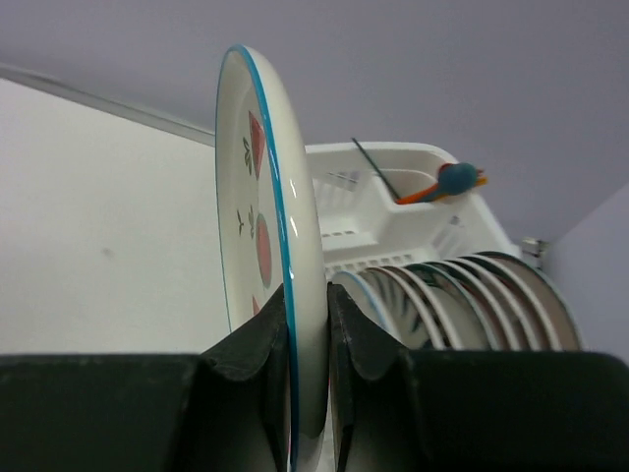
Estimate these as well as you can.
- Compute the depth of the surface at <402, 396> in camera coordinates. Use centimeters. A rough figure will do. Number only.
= 3
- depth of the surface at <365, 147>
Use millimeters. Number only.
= 529
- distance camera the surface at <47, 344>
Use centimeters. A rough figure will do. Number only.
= 45
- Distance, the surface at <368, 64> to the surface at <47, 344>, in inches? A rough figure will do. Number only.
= 21
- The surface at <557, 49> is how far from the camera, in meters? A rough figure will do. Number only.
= 0.46
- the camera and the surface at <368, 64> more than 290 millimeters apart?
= Yes
